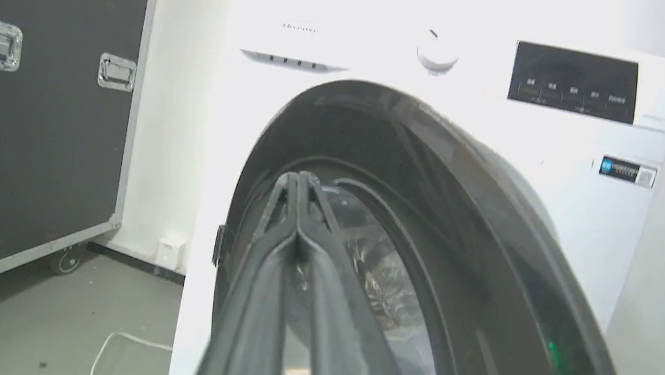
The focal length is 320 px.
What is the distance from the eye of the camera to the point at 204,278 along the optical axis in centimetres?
49.2

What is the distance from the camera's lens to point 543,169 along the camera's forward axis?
16.72 inches

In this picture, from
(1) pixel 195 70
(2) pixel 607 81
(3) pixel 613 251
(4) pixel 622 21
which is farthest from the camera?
(1) pixel 195 70

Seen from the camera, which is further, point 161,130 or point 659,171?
point 161,130

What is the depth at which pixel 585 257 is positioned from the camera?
43.2 cm

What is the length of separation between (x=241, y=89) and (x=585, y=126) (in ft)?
1.483

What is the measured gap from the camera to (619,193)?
41.8 cm

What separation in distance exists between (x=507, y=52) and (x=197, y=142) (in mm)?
892

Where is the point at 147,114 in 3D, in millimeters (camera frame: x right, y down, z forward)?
(-611, -239, 983)

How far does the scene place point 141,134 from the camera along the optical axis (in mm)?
996

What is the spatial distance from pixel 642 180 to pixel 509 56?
24.3 centimetres

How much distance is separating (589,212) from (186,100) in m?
1.004

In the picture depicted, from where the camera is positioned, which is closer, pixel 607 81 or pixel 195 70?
pixel 607 81

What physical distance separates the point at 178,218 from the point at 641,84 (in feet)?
3.668

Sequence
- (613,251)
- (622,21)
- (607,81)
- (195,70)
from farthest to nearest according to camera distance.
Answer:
(195,70), (622,21), (613,251), (607,81)

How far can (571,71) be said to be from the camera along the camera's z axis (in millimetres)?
365

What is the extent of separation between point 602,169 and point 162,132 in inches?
42.37

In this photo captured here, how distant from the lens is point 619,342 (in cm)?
96.9

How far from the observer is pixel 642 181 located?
16.24 inches

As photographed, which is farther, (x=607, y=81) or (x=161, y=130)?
(x=161, y=130)

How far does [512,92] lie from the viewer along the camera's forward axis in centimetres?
36.9

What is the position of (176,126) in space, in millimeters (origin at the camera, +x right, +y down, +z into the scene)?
(-504, -196, 977)

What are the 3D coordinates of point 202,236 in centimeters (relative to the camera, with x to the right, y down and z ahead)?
(-20.4, 7.8, 49.1)
